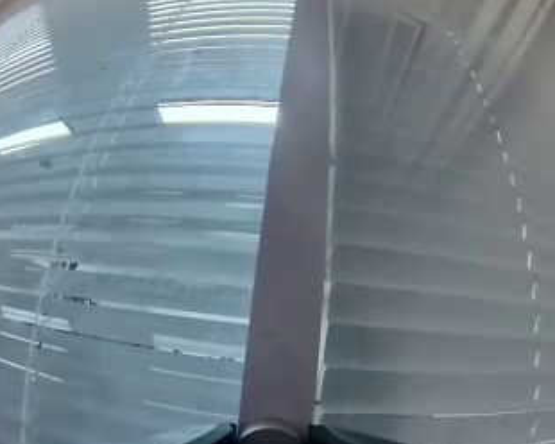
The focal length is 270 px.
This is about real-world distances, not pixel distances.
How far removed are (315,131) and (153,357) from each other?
0.160m

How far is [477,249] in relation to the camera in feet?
0.566

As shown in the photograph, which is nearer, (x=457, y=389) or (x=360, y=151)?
(x=457, y=389)

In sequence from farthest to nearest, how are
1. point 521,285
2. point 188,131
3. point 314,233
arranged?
point 188,131 > point 521,285 > point 314,233

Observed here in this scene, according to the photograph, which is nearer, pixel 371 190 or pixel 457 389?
pixel 457 389

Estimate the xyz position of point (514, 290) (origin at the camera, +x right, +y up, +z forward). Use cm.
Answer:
(17.4, -4.0, 15.7)

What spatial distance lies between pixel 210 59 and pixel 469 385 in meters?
0.359

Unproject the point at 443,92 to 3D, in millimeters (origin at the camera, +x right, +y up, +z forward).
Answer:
(163, 137, 249)

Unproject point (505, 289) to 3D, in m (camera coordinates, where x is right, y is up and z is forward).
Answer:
(0.165, -0.039, 0.158)

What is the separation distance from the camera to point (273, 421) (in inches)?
3.43

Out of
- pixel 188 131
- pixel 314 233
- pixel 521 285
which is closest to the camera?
pixel 314 233

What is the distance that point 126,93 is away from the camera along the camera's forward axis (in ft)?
0.840

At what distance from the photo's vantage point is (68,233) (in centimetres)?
18.5

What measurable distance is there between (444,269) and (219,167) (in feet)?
0.578

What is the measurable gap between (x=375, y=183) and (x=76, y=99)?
32.2cm

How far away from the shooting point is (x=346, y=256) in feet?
0.553

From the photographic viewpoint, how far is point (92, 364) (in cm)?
13.7

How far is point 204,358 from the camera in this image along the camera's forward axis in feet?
0.460

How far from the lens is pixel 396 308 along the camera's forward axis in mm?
153

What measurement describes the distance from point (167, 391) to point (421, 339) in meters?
0.160

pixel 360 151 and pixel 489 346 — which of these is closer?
pixel 489 346

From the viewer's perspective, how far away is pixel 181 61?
0.274m

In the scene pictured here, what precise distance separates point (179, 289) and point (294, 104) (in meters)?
0.129
